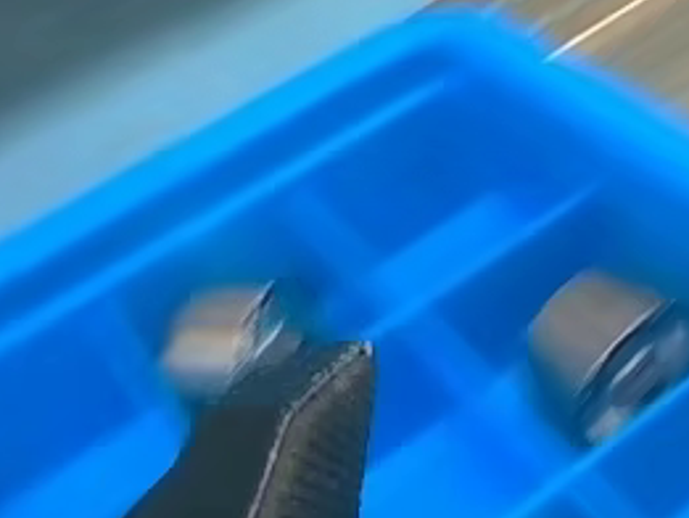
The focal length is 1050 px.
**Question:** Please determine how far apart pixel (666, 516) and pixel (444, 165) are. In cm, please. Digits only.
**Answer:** 10.9

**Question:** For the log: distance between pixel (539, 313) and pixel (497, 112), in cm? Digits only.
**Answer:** 5.4

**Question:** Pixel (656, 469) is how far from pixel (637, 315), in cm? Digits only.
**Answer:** 3.1

